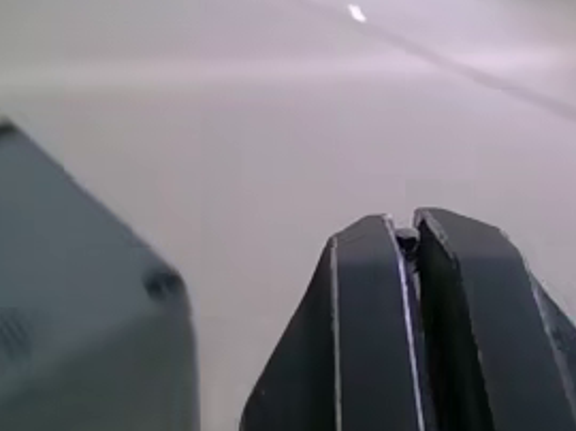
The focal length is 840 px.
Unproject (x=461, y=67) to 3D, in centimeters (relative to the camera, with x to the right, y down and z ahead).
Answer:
(6.8, -5.8, 32.2)

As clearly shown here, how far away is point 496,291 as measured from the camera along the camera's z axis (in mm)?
72

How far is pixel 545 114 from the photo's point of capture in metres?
0.299

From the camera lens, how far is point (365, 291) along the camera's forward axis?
7.3 cm

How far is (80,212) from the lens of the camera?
18.2cm

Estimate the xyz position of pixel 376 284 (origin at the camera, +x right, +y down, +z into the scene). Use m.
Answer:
(0.008, 0.006, 0.074)

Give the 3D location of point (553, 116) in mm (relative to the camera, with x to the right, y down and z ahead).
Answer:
(96, -36, 298)

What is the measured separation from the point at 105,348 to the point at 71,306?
0.44 inches

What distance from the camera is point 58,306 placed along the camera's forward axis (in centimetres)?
16.3

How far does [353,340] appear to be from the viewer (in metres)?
0.068

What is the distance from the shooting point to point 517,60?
0.324 m

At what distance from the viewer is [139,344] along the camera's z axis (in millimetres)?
165

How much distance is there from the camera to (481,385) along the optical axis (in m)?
0.064

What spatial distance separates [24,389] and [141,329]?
0.024 metres
